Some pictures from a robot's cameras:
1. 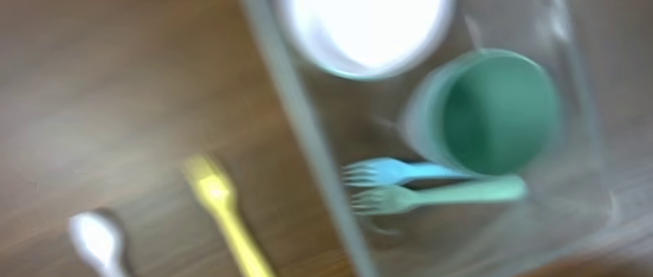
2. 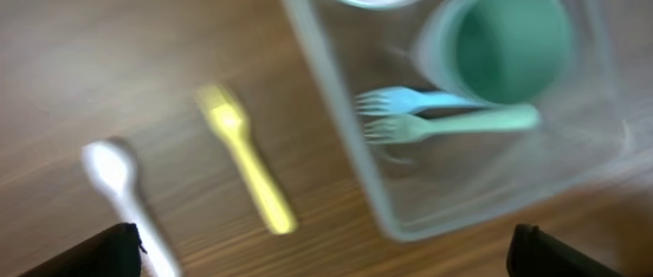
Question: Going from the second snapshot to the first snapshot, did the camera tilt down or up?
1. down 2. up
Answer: 2

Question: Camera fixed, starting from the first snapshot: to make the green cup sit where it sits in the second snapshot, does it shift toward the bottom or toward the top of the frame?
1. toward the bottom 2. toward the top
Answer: 2

